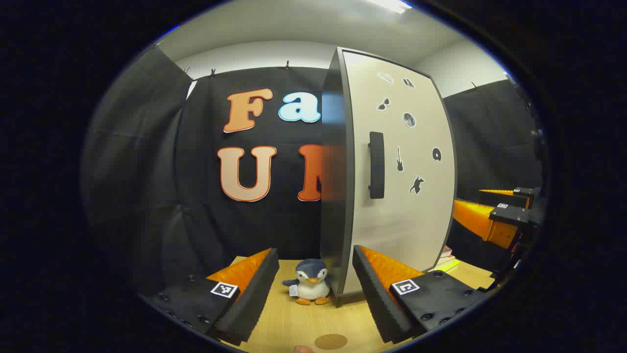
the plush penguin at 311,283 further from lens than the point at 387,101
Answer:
Yes.
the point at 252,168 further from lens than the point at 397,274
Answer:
Yes.
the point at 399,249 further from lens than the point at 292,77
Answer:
No.
